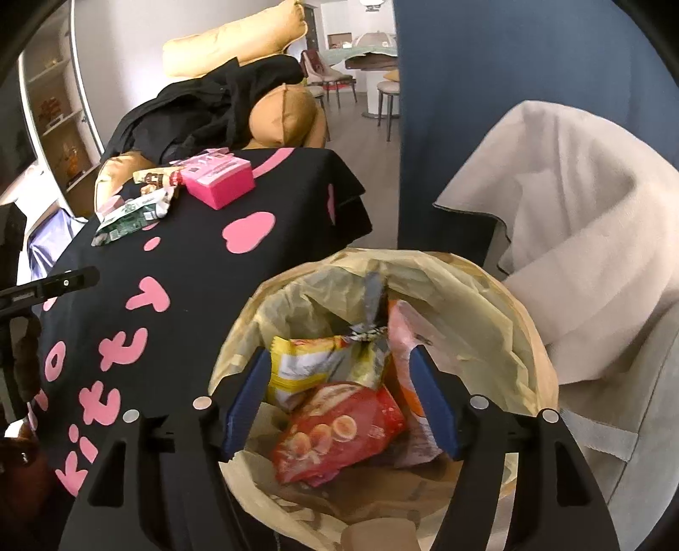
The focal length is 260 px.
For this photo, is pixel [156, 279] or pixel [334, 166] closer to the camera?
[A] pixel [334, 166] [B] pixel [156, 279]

[B]

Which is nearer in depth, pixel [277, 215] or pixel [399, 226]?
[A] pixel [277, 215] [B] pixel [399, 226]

[A]

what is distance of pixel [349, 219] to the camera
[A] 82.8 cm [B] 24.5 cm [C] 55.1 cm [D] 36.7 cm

[C]

